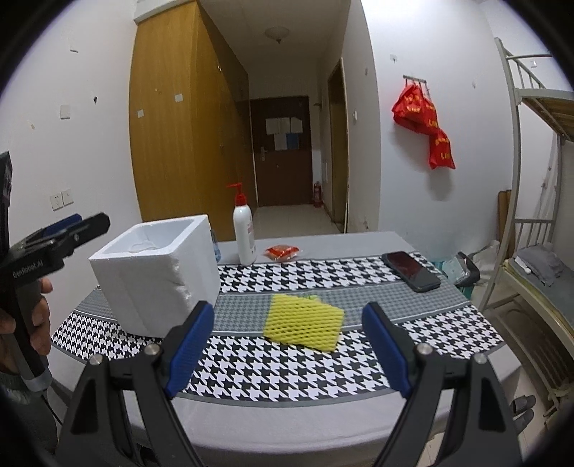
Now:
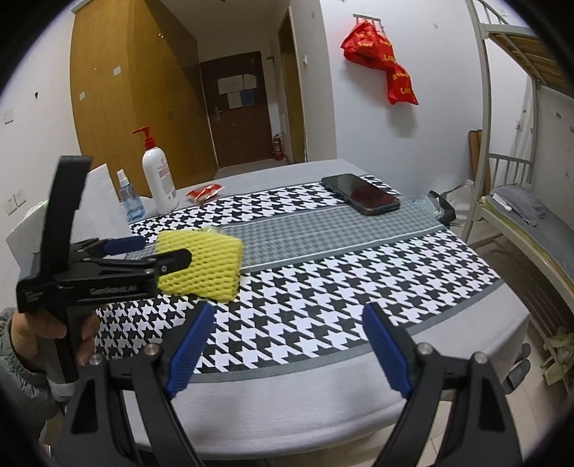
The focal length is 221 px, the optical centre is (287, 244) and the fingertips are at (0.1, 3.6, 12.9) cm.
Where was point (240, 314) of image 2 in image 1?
[340, 360]
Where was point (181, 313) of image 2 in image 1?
[293, 358]
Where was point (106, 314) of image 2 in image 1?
[211, 352]
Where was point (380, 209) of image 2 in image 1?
[426, 287]
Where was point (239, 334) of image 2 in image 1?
[343, 374]
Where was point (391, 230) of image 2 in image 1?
[434, 305]
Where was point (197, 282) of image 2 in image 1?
[308, 337]
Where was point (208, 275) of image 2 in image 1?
[318, 333]
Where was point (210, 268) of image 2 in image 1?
[319, 328]
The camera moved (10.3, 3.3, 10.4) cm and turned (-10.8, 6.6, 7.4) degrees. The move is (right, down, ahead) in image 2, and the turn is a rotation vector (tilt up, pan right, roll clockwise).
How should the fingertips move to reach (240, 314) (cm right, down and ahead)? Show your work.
Same point in image 1: (340, 360)
Lens distortion: too large to triangulate
Depth ~ 19.9 cm
Right of the camera ~ -4.5 cm
Down from the camera ~ 6.6 cm
From the fingertips = (right, down, depth) - fingertips = (-4.5, 6.6, 19.9) - (0.1, 3.6, 12.9) = (-4.6, 3.0, 7.0) cm
Between the fingers? no
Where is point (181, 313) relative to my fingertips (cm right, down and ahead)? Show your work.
Same point in image 1: (293, 358)
Lens distortion: too large to triangulate
Depth ~ 20.5 cm
Right of the camera ~ -11.1 cm
Down from the camera ~ 7.2 cm
From the fingertips = (right, down, depth) - fingertips = (-11.1, 7.2, 20.5) - (0.1, 3.6, 12.9) = (-11.2, 3.6, 7.6) cm
Between the fingers? no
